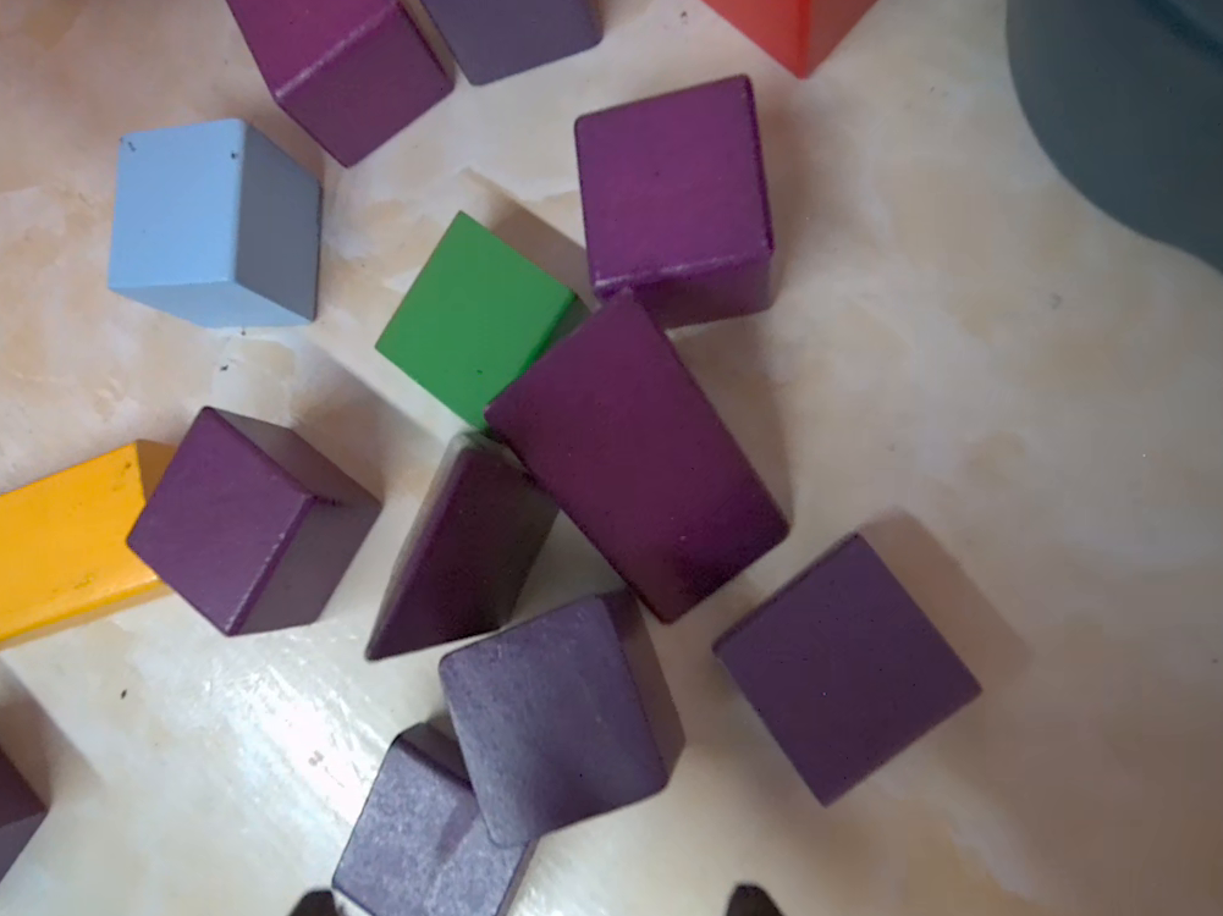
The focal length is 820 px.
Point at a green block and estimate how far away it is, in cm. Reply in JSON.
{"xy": [488, 310], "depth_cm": 15.5}
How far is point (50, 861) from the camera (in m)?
0.186
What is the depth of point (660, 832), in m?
0.153
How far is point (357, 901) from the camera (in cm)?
15.1
